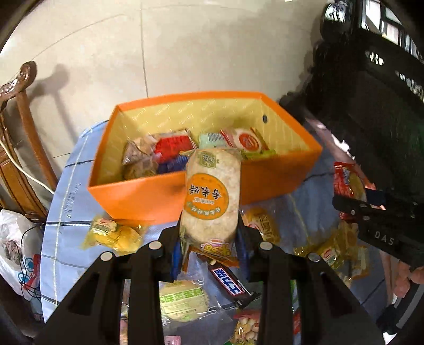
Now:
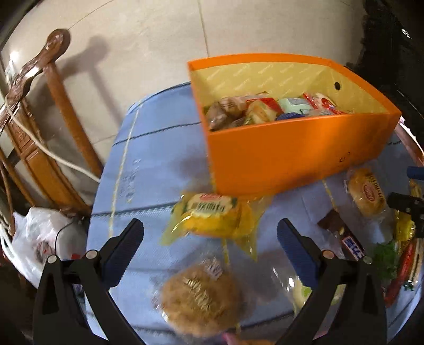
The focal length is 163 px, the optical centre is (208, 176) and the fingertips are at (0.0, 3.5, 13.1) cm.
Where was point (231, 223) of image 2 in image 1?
[114, 241]
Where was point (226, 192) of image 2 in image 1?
[119, 220]
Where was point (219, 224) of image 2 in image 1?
[107, 239]
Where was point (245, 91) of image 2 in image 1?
[166, 128]
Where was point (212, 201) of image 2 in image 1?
[104, 225]
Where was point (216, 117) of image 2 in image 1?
[131, 154]
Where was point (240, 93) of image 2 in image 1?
[161, 130]
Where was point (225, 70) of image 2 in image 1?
[148, 111]
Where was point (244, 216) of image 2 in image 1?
[123, 237]
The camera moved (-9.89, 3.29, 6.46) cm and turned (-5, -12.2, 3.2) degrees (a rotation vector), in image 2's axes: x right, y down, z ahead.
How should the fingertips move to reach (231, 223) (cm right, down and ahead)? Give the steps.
Same point in image 1: (114, 241)
Lens distortion: too large to triangulate
Estimated depth ≈ 14.3 cm
Right of the camera ≈ 2.1 cm
Down from the camera ≈ 4.3 cm
Offset = (right, down, depth) − fingertips = (2.1, 4.3, 14.3) − (0.0, 3.5, 13.1) = (2.1, 0.8, 1.2) cm
Between the fingers? maybe
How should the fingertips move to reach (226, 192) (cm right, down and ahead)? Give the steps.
Same point in image 1: (119, 220)
Lens distortion: too large to triangulate
Estimated depth ≈ 16.9 cm
Right of the camera = (x − centre x) × depth / focal length = (226 − 208) × 16.9 / 163 = 1.9 cm
Down from the camera = (y − centre y) × depth / focal length = (192 − 176) × 16.9 / 163 = 1.7 cm
Offset = (right, down, depth) − fingertips = (1.9, 1.7, 16.9) − (0.0, 3.5, 13.1) = (1.9, -1.8, 3.8) cm
Between the fingers? no
